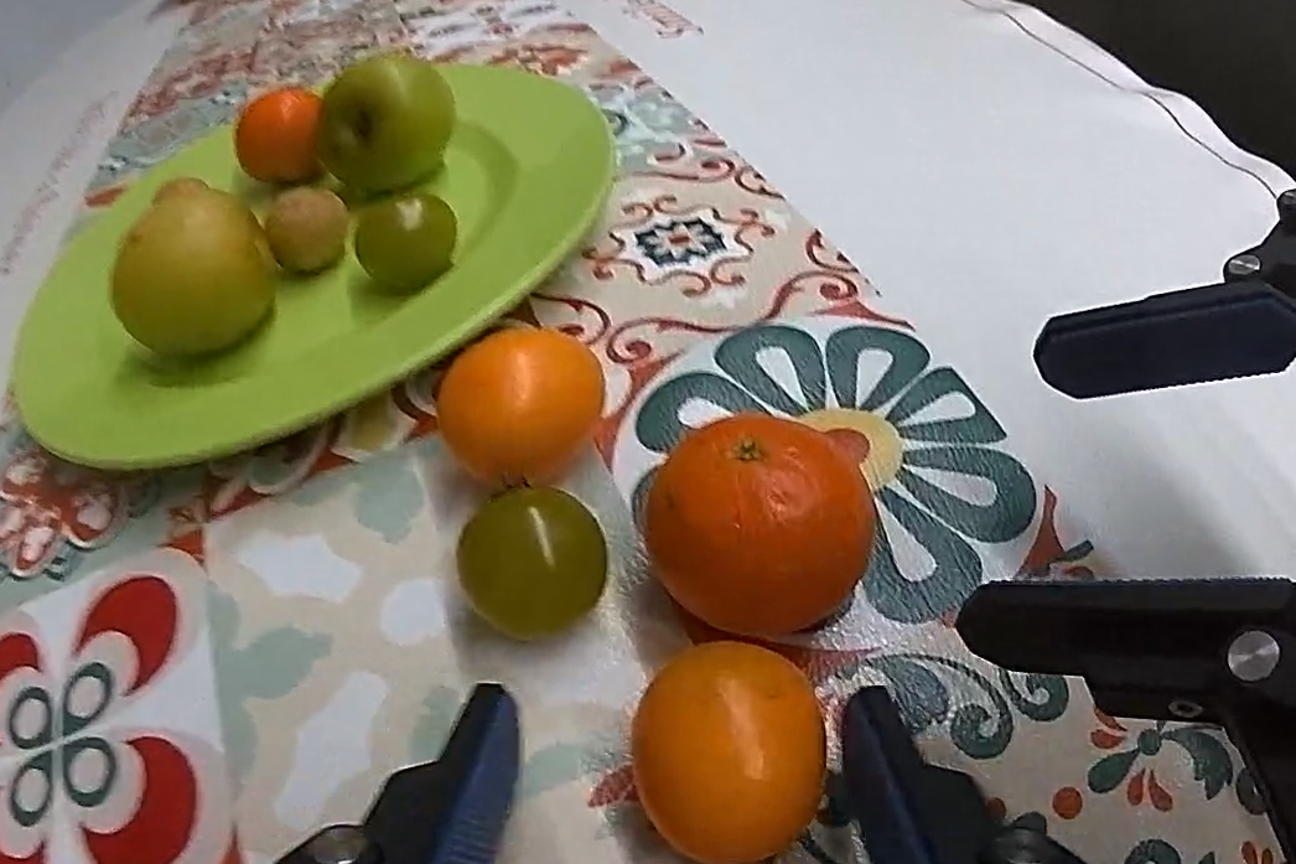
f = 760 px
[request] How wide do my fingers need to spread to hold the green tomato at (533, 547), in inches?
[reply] Around 1.1 in across.
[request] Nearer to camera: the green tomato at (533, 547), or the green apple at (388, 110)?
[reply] It's the green tomato.
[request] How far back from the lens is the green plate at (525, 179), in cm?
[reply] It's about 22.4 cm away.
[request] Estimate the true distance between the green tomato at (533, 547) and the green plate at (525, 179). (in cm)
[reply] Roughly 14.7 cm.
